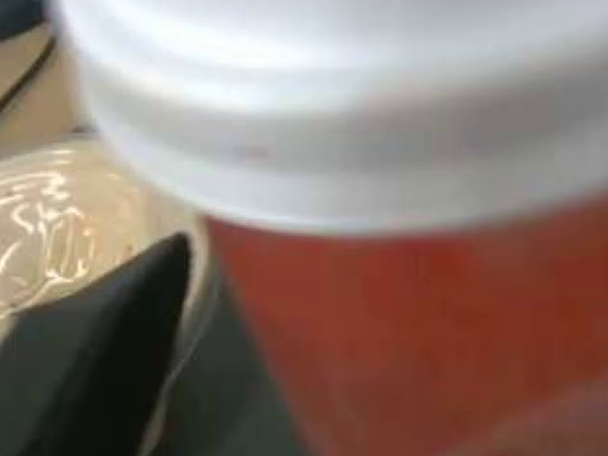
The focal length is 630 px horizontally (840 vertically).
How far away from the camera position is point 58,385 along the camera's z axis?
0.087 m

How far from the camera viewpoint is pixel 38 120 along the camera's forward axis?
1.466ft

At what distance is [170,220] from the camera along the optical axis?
239 mm

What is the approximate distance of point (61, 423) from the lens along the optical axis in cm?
8.4

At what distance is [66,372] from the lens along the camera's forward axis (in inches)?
3.50
